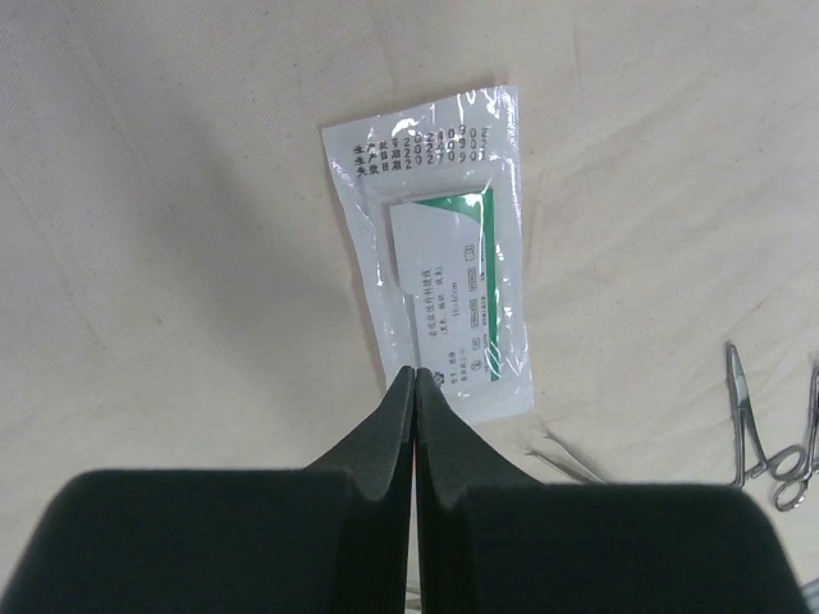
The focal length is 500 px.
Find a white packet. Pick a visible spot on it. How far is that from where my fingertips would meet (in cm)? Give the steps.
Where the fingertips would meet: at (414, 379), depth ~ 14.9 cm
White packet: at (428, 173), depth ~ 16.0 cm
Ahead = object depth - fingertip depth = 16.0 - 14.9 = 1.1 cm
Right of the fingertips ~ 0.4 cm
Down from the fingertips ~ -6.4 cm
Distance = sqrt(ahead**2 + right**2 + down**2) = sqrt(1.1**2 + 0.4**2 + (-6.4)**2) = 6.5 cm
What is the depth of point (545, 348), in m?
0.208
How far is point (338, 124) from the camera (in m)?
0.146
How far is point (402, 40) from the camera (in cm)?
14.0
